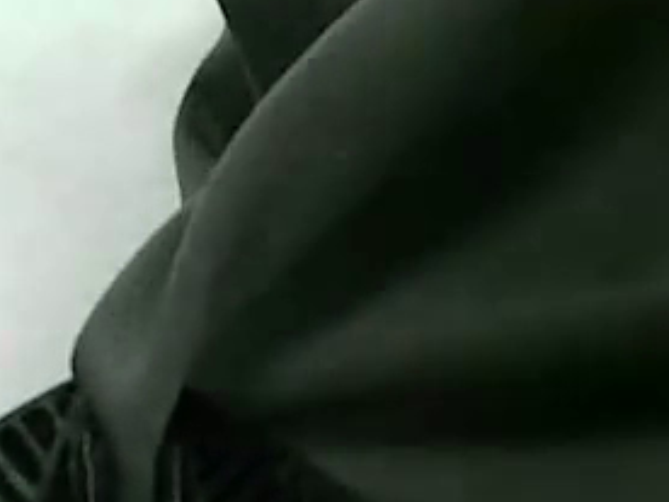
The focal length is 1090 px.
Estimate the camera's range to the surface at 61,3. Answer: Approximately 16.8 cm.
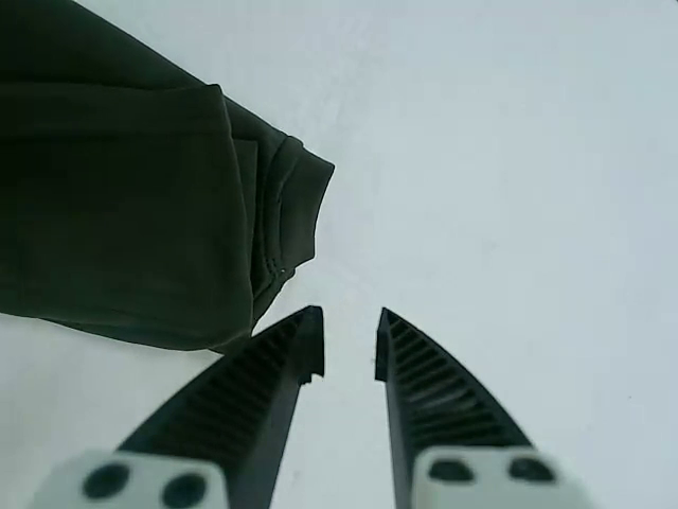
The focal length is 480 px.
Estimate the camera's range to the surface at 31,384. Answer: Approximately 18.5 cm.
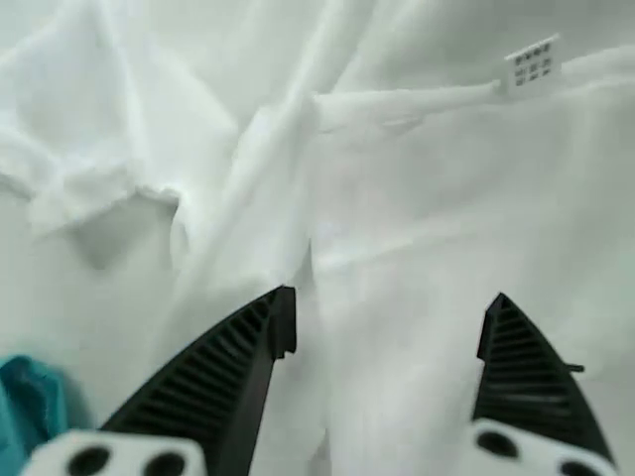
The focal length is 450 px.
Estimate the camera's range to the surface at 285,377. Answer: Approximately 18.7 cm.
